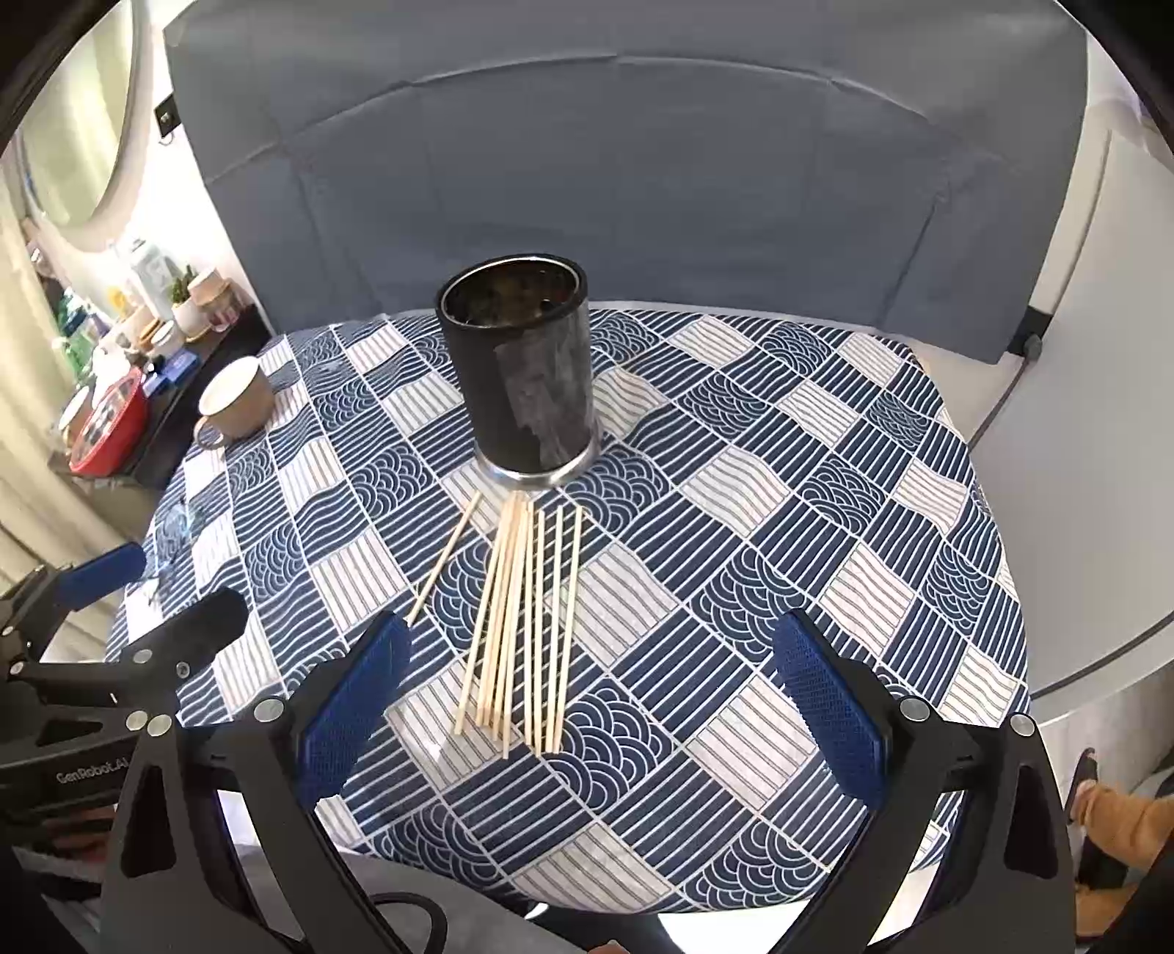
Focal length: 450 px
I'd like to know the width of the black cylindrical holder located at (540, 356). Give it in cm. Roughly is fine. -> 9 cm
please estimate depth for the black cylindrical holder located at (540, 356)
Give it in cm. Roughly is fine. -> 28 cm
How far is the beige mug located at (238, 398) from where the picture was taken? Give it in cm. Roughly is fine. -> 40 cm
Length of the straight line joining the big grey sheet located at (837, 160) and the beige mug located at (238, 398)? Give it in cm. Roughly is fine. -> 72 cm
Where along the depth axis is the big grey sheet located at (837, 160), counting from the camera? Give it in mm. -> 325 mm
